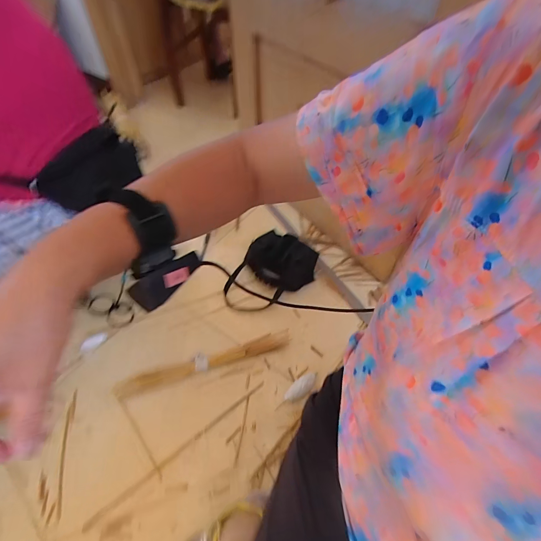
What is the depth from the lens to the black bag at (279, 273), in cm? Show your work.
Edge pixels: (225, 303), (317, 252)
Physical span parallel to the image plane ≈ 30.2 cm
Span in the image = √((317 − 225)² + (303 − 252)²) = 105 px
Focal length ≈ 320 px
Depth = focal length × physical span ÷ span in the image = 320 × 30.2 ÷ 105 = 92.0 cm
